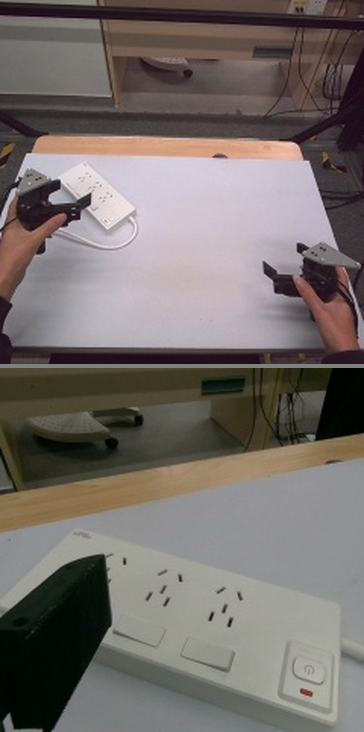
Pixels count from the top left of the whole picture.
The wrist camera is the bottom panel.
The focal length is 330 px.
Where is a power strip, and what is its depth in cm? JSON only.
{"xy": [193, 625], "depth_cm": 20.6}
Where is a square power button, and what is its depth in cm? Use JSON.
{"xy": [308, 669], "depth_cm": 18.8}
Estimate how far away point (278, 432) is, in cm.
176.7
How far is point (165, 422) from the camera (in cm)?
210.3
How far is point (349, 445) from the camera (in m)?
0.539
